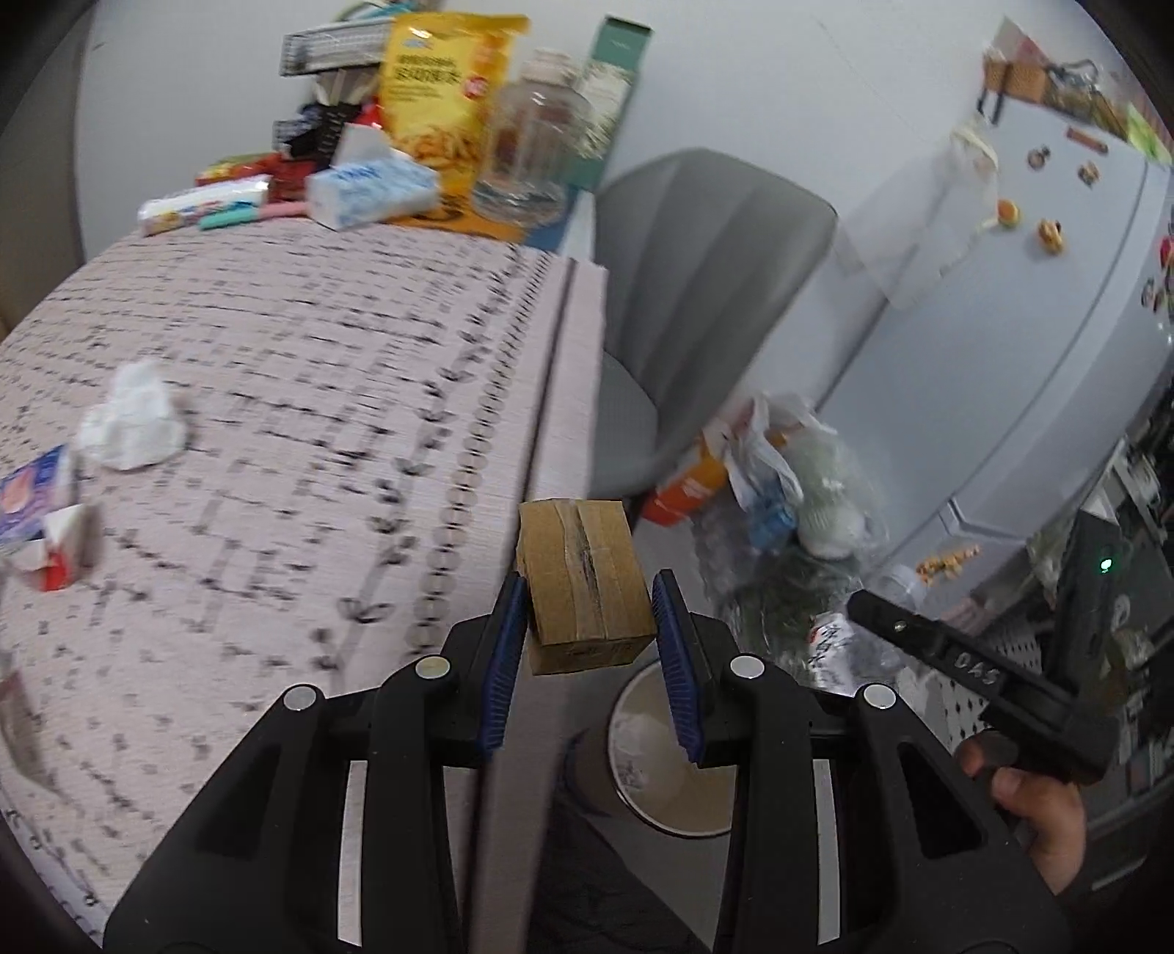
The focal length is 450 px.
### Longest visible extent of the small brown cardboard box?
roughly 4.9 centimetres

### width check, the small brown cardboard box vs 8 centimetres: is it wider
no

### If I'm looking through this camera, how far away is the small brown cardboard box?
roughly 12.3 centimetres

